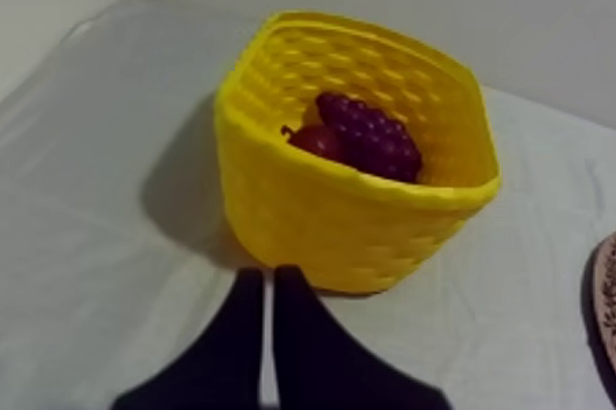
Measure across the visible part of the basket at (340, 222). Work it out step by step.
Actual size ≈ 17.7 cm
Edges: (216, 95), (475, 213)
Apparent size = √((475 - 216)² + (213 - 95)²) = 285 px
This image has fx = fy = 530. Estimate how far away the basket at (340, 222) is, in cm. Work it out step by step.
Depth = focal length · actual size / apparent size = 530 · 17.7 / 285 = 32.9 cm
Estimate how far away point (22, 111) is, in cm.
49.3
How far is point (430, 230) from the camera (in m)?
0.31
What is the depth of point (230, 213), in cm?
37.2
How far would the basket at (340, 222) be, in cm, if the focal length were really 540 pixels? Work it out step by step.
Depth = focal length · actual size / apparent size = 540 · 17.7 / 285 = 33.5 cm
